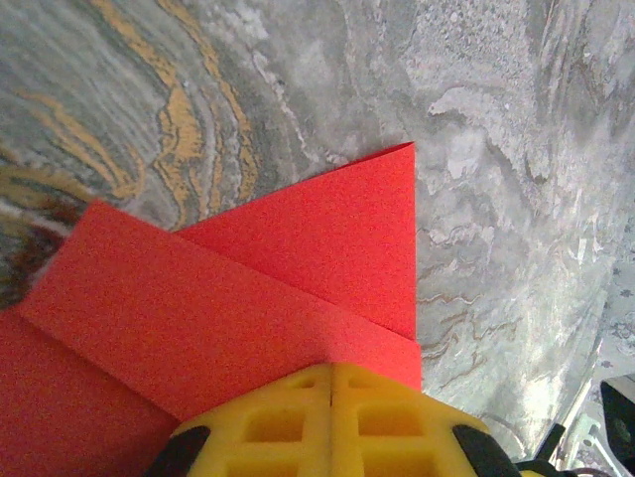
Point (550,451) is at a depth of 39.5 centimetres.
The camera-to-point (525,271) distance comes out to 19.8 centimetres.
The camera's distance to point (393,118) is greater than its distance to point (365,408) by 2.0 centimetres.
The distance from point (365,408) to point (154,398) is 3.6 centimetres.
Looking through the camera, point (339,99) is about 7.7 centimetres away.
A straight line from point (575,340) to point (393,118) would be 39.9 centimetres long.
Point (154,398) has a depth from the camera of 6.2 centimetres.
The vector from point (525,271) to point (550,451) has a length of 31.0 centimetres.
